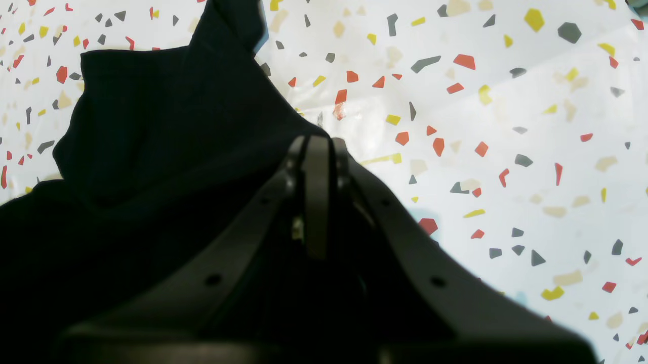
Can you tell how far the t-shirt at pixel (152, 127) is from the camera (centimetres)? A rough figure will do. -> approximately 20 cm
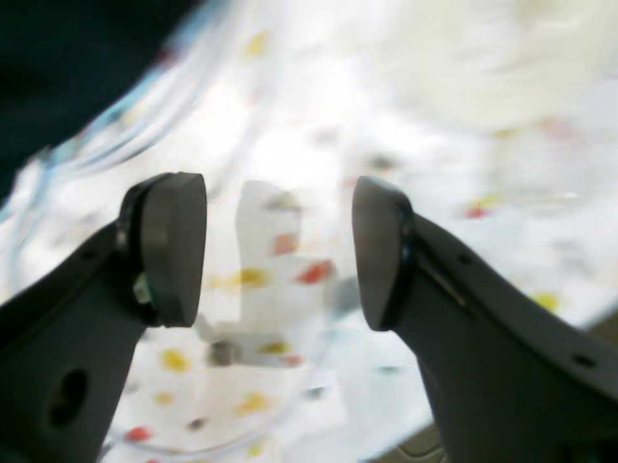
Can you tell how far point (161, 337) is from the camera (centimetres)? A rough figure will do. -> approximately 16 cm
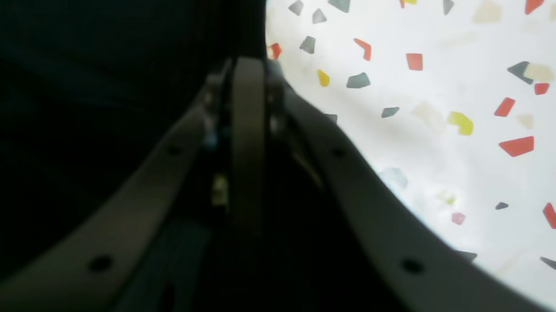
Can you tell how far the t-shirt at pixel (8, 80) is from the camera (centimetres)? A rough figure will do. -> approximately 18 cm
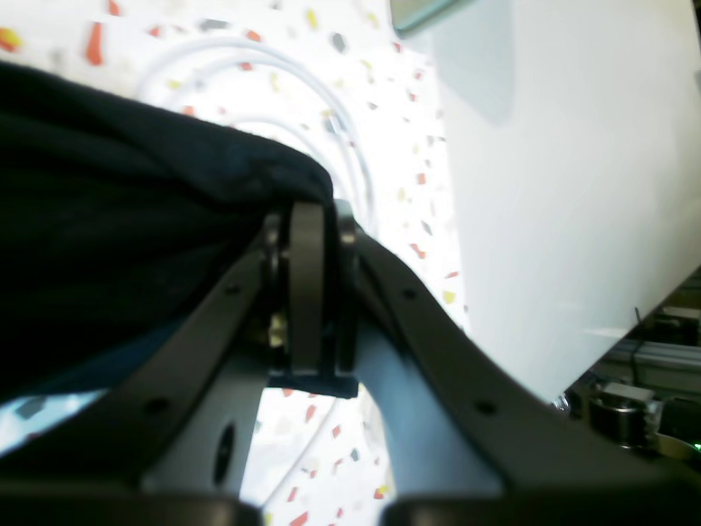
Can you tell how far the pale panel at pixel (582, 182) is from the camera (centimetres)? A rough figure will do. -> approximately 52 cm
